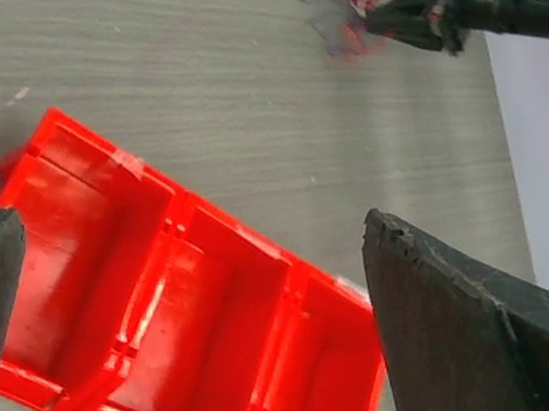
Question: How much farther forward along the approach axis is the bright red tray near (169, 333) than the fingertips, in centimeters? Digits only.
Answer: 12.8

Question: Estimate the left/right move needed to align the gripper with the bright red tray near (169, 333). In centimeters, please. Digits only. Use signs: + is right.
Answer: -2.5

